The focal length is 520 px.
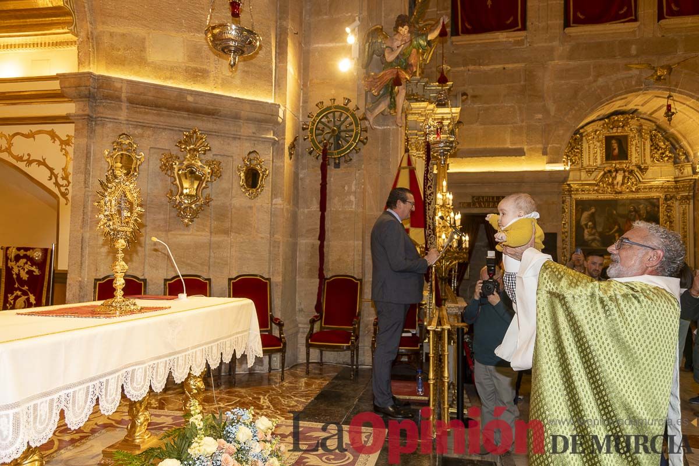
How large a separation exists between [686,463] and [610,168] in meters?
13.7

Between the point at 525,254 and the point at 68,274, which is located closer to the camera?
the point at 525,254

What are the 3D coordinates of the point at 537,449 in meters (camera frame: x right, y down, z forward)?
(0.77, 0.88, 2.11)

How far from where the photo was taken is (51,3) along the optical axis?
8.11 meters

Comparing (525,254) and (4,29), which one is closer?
(525,254)

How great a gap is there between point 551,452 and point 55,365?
2276 mm

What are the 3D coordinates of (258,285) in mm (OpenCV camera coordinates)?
(-1178, 685, 6727)

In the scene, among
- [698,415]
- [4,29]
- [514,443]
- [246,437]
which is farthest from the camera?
[4,29]

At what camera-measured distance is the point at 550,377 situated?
82.7 inches

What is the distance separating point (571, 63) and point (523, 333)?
13.6 m

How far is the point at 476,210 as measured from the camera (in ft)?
47.2

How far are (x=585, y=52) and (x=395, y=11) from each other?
8340 millimetres

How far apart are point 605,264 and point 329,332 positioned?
34.9ft

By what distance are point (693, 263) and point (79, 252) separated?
15368 millimetres

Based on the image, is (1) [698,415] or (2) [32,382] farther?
(1) [698,415]

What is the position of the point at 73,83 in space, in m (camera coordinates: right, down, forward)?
(-3.29, -1.78, 6.16)

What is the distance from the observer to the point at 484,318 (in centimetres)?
396

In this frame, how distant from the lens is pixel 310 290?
7.57 metres

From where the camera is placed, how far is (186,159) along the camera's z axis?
6.57 m

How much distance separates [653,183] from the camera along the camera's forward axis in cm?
1544

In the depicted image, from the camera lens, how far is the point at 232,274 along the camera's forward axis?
685 centimetres

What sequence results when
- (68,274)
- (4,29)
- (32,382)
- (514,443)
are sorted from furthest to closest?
1. (4,29)
2. (68,274)
3. (514,443)
4. (32,382)

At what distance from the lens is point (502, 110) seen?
14305 mm
